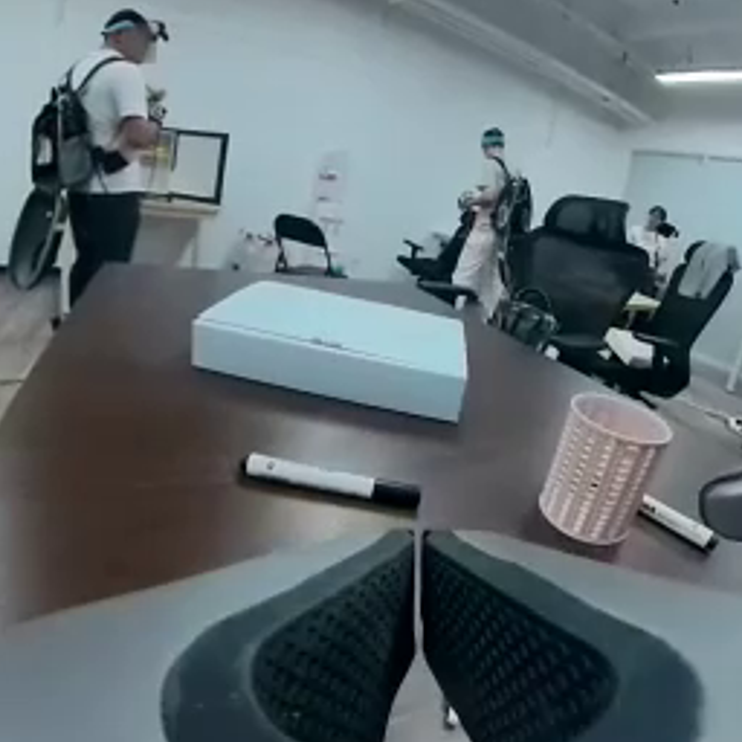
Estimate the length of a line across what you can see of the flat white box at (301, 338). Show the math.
True span ~ 31.5 cm
Edges: (200, 317), (464, 372)
Span in the image = sqrt((464 - 200)**2 + (372 - 317)**2) = 270 px
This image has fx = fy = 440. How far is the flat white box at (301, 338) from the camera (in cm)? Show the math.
Depth = focal length * true span / span in the image = 440 * 31.5 / 270 = 51.3 cm
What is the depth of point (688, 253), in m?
2.23
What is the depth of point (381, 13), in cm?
356.0
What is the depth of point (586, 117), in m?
5.00
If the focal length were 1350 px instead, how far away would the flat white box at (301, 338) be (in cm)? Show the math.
Depth = focal length * true span / span in the image = 1350 * 31.5 / 270 = 157.5 cm
